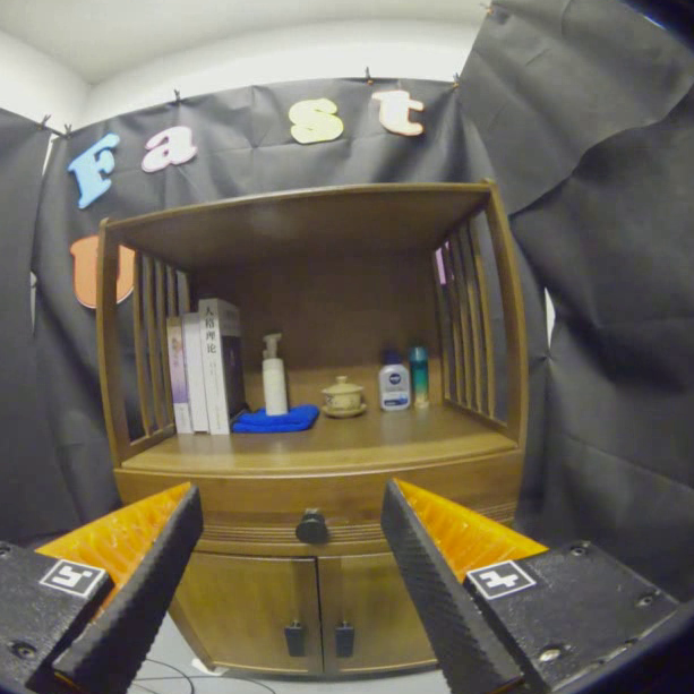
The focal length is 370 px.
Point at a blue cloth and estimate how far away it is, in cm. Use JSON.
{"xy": [297, 419], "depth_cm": 62.8}
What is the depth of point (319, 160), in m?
1.182
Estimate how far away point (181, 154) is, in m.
1.200
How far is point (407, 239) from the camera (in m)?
0.641
